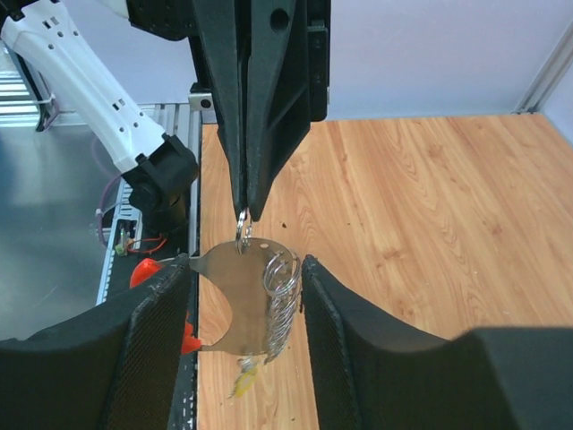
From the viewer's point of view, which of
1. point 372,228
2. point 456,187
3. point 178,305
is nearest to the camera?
point 178,305

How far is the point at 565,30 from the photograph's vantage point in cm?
76.6

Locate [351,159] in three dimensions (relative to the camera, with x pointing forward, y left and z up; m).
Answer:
(0.707, -0.116, 0.100)

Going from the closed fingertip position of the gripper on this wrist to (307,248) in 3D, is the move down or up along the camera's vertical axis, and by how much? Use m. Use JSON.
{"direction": "down", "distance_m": 0.031}

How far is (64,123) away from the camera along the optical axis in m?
0.714

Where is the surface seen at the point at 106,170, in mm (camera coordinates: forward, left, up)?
(643, 309, 76)

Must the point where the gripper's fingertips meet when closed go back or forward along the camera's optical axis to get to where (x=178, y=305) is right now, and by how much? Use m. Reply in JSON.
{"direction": "back", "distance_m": 0.034}

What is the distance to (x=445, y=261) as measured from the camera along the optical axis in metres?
0.580

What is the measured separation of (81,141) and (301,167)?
0.406 m

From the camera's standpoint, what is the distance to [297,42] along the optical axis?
0.181 metres

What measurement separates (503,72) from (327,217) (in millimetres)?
526

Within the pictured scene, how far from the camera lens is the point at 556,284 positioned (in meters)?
0.570

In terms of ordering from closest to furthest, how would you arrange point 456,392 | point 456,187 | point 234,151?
point 456,392 → point 234,151 → point 456,187

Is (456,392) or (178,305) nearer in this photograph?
(456,392)

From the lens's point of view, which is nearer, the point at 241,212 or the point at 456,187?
the point at 241,212

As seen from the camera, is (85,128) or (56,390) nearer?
(56,390)

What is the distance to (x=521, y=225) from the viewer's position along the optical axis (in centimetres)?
63.6

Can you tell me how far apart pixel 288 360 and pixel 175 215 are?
24.7 cm

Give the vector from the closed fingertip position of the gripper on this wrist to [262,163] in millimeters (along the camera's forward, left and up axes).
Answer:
(15, -6, 40)

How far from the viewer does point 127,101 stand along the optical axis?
44.4 cm

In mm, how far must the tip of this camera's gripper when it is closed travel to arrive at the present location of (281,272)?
25

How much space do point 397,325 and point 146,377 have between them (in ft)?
0.182

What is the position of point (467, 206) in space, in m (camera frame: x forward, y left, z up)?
(0.654, -0.298, 0.014)

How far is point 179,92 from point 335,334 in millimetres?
764

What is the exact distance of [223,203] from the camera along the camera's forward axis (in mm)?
619

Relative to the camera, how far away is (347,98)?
83.6 cm

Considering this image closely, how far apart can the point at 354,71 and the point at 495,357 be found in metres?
0.802
